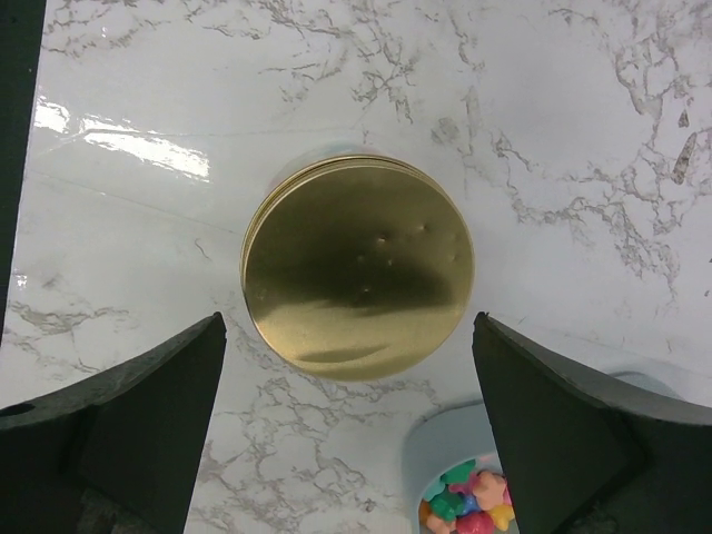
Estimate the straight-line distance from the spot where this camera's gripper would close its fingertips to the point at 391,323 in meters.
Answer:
0.02

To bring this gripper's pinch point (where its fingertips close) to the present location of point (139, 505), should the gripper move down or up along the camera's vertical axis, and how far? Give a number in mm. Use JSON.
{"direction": "down", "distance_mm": 30}

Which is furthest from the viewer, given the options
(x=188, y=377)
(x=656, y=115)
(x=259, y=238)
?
(x=656, y=115)

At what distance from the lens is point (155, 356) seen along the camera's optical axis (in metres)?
0.11

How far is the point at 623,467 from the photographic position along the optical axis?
6.8 centimetres

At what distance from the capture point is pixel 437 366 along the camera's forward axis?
0.846 feet

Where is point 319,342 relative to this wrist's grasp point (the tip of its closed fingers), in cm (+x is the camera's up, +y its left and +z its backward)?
(-0.6, 1.0, -0.8)

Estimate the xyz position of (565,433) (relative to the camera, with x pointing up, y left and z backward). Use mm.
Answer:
(-33, -42, -87)

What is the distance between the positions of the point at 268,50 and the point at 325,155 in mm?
49

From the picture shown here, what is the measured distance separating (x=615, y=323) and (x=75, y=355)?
0.31 m

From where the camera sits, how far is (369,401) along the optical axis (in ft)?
0.86

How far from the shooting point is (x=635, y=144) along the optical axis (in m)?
0.22

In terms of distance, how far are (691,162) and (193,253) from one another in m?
0.26

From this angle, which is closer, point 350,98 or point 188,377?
point 188,377

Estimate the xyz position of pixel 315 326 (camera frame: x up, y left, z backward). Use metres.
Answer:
(-0.021, 0.014, -0.154)

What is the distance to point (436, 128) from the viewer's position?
8.01 inches

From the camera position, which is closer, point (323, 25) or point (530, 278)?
point (323, 25)

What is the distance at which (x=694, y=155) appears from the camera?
0.23 meters

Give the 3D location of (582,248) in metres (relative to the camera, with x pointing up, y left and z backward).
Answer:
(0.011, -0.127, -0.241)

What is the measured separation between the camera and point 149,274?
0.21 metres

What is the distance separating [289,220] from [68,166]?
11.6 centimetres

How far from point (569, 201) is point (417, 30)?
0.385ft

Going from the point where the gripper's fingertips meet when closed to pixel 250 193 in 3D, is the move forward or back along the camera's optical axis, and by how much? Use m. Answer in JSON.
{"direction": "forward", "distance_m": 0.053}

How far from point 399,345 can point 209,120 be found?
0.12m

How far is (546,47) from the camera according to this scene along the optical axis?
0.644ft

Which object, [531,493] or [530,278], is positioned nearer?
[531,493]

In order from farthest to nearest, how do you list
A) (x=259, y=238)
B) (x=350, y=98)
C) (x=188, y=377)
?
(x=350, y=98) > (x=259, y=238) > (x=188, y=377)
